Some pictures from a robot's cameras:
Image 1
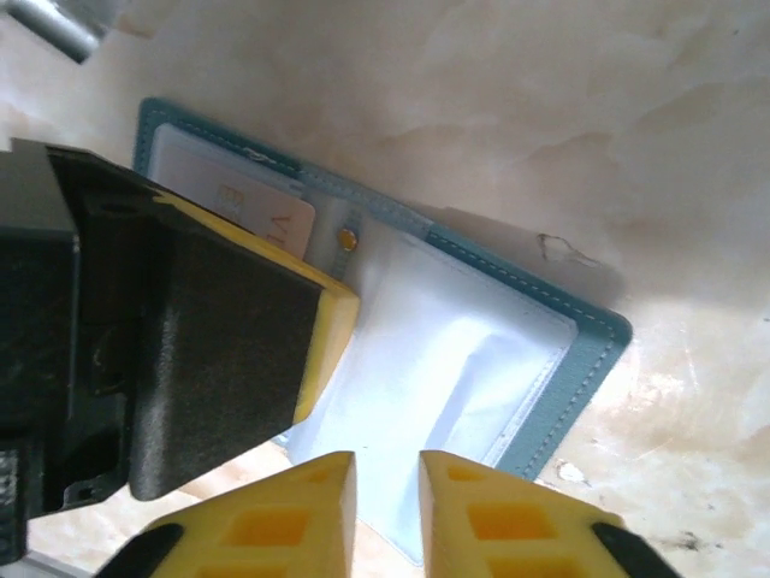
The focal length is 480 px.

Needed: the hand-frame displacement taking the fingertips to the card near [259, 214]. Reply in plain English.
The hand-frame displacement from the fingertips to the card near [259, 214] is 3.9 cm left, 3.1 cm up and 7.4 cm forward.

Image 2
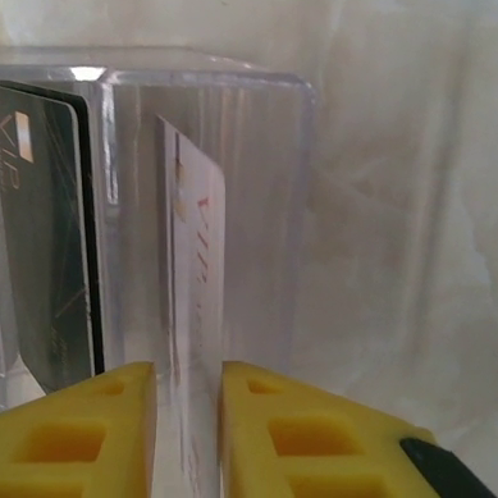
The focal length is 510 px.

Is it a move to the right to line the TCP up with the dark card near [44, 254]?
no

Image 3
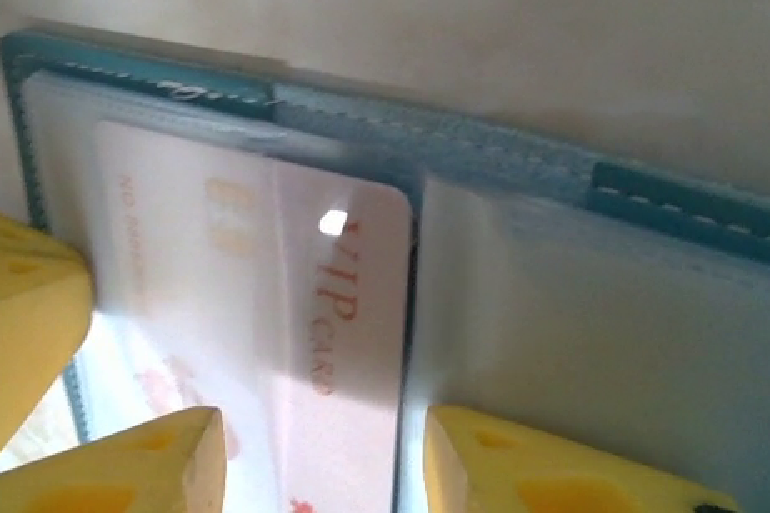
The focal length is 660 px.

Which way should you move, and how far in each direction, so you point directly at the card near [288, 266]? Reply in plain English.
Pointing the fingers straight at the card near [288, 266] calls for a shift of 0.5 cm left and 1.9 cm up.

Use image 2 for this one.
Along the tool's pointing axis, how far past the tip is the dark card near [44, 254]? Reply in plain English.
Ignoring sideways offset, the dark card near [44, 254] is ahead of the fingertips along the gripper's pointing direction by 3.4 cm.

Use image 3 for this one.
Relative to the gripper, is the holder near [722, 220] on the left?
no

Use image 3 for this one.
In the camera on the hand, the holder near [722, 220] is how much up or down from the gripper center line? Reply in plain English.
In the end effector's frame, the holder near [722, 220]'s up/down displacement from the approach line is 4.0 cm up.

